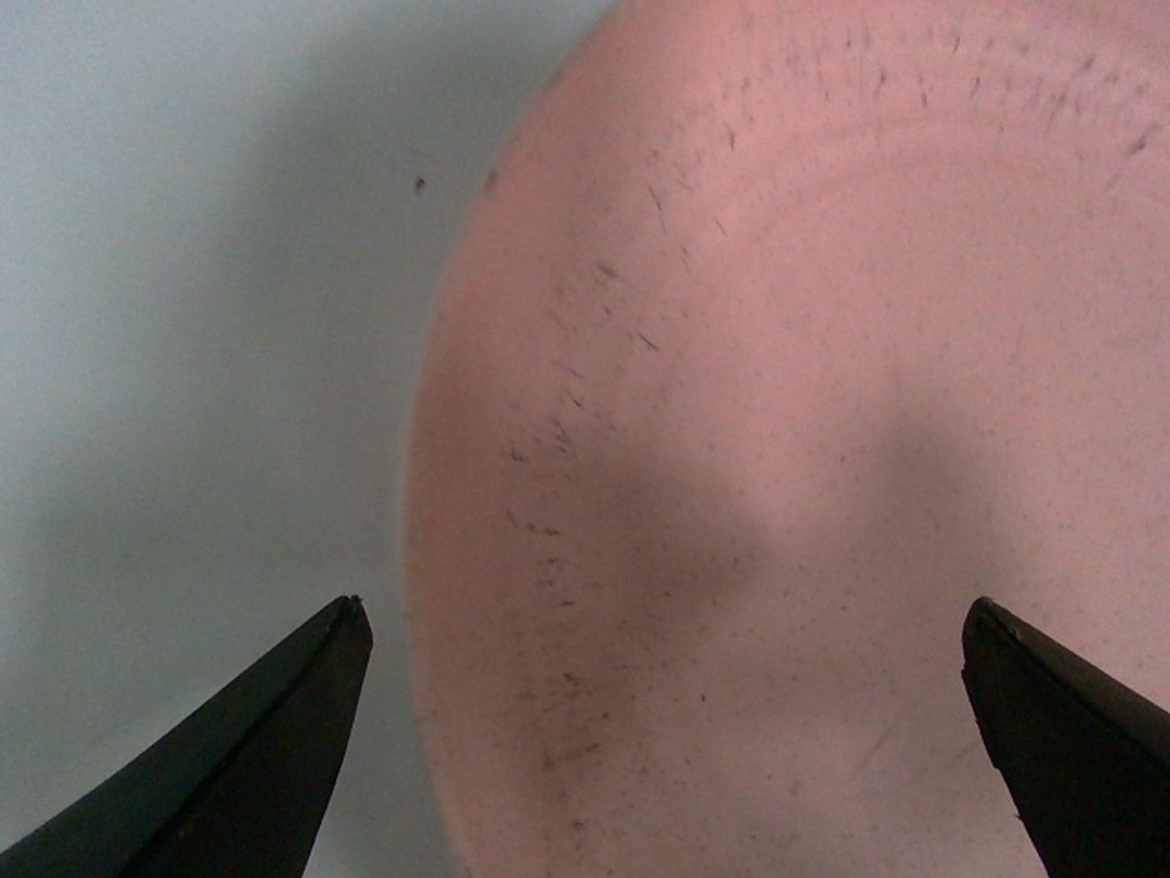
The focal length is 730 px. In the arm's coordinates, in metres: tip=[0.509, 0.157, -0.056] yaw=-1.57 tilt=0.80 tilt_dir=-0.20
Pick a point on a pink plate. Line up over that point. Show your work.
Pink plate: pixel (825, 366)
Where the gripper would land: (620, 607)
Error right in the image ≈ 0.037 m
Error up in the image ≈ 0.043 m
Image right, in the arm's axes = (cos(yaw), sin(yaw)) = (cos(-1.57), sin(-1.57)) = (0.001, -1.000)
Image up, in the arm's axes = (-sin(yaw), cos(yaw)) = (1.000, 0.001)
Move = error right × image right + error up × image up = 0.037 × (0.001, -1.000) + 0.043 × (1.000, 0.001) = (0.043, -0.037) m
New position = tip + move = (0.509, 0.157) + (0.043, -0.037) = (0.552, 0.120) m
Length of the move = √(0.043² + (-0.037)²) = 0.057 m
Lined up before moving (within 0.02 m)? 0.057 ≥ 0.02, so no
